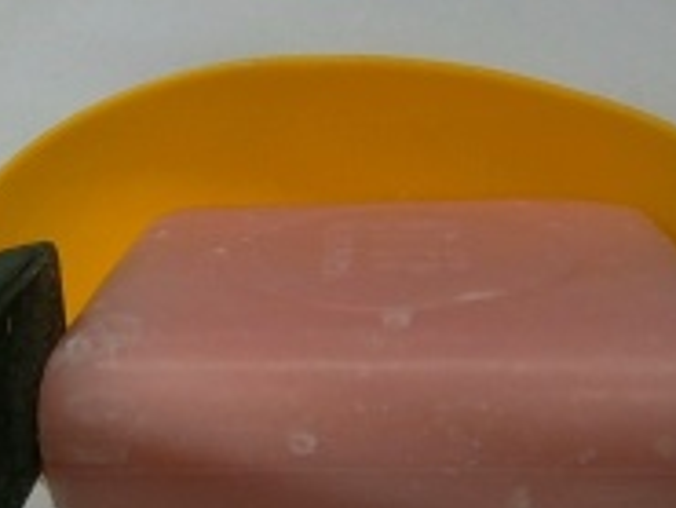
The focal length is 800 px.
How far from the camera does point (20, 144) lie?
19.2cm

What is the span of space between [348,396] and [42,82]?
157 mm

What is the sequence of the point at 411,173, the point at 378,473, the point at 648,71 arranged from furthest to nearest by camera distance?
the point at 648,71, the point at 411,173, the point at 378,473

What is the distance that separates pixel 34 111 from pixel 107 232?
0.305ft

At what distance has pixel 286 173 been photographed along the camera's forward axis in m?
0.116

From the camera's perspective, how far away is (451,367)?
73 millimetres

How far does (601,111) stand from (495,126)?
0.055 ft

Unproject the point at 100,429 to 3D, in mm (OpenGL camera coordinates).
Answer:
(-22, -16, -74)

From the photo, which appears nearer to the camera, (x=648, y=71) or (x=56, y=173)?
(x=56, y=173)

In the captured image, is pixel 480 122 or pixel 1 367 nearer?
pixel 1 367

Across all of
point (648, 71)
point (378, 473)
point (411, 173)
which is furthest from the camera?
point (648, 71)

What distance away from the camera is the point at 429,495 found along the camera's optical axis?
0.073 metres

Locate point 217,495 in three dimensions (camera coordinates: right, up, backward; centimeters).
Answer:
(-1.1, -2.3, -7.4)

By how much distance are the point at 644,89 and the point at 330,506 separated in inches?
5.27

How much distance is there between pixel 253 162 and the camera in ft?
0.393

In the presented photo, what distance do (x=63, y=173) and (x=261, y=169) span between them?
30 mm

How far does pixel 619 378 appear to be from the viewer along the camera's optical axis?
0.073m

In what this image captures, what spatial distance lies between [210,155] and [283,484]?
64 mm

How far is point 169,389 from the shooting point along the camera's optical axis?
7.4 cm

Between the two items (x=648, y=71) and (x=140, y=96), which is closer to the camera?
(x=140, y=96)

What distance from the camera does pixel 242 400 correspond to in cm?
7.3

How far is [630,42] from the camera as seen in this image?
178mm

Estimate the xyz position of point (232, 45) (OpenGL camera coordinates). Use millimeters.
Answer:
(-26, 51, -194)
